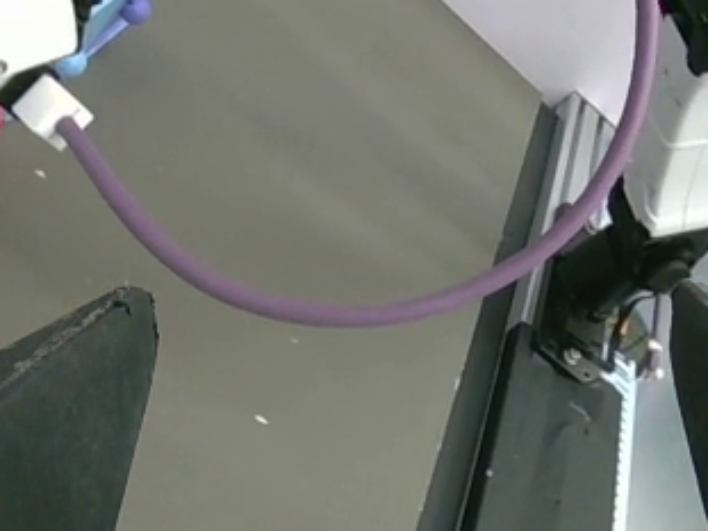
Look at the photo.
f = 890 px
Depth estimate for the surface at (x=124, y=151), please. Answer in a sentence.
It's roughly 55.2 cm from the lens.
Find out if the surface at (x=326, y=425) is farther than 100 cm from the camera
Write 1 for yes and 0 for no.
0
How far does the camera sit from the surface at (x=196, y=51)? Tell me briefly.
Somewhere near 63.9 cm.
